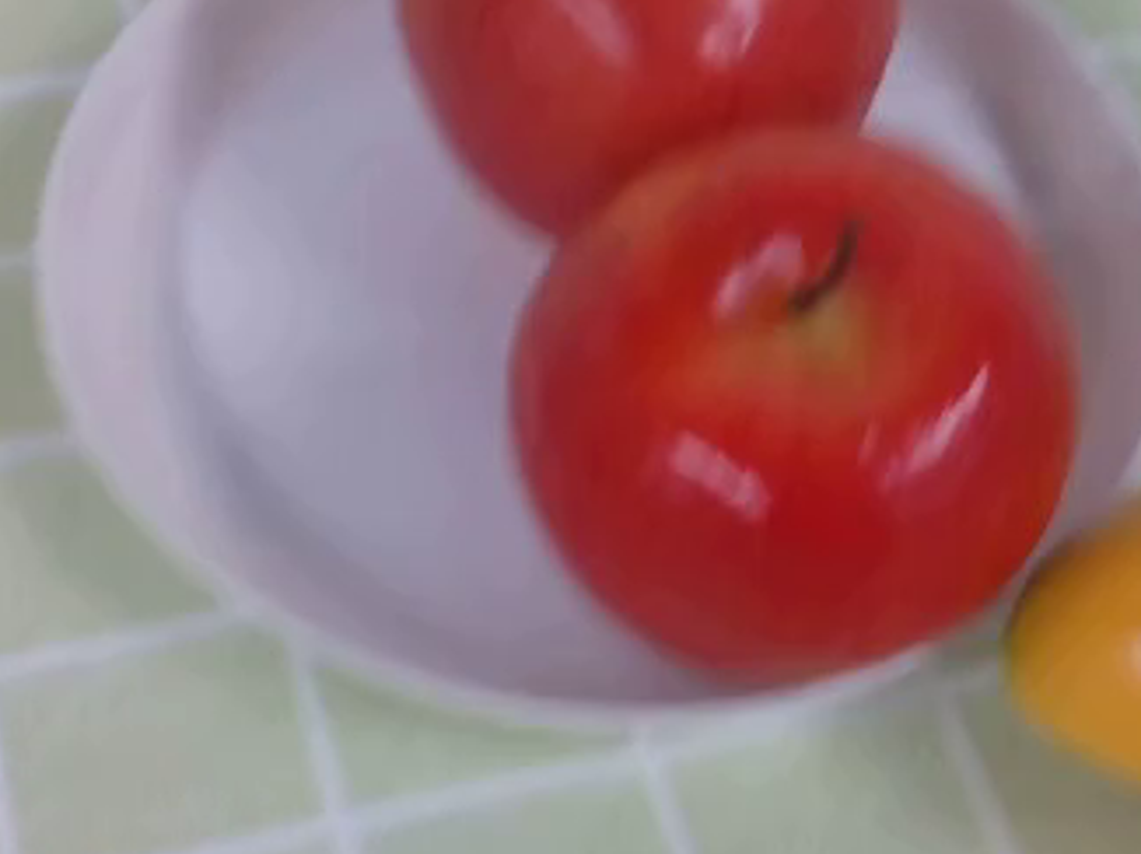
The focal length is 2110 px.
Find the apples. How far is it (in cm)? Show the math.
Location: (796, 397)
Edge pixels: (531, 488), (1059, 312)
Span in the image = √((1059 - 531)² + (488 - 312)²) = 557 px
True span ≈ 7.6 cm
Depth = focal length · true span / span in the image = 2110 · 7.6 / 557 = 28.8 cm
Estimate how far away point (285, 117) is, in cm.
38.0
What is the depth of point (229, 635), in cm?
33.4
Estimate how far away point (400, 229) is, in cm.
37.1
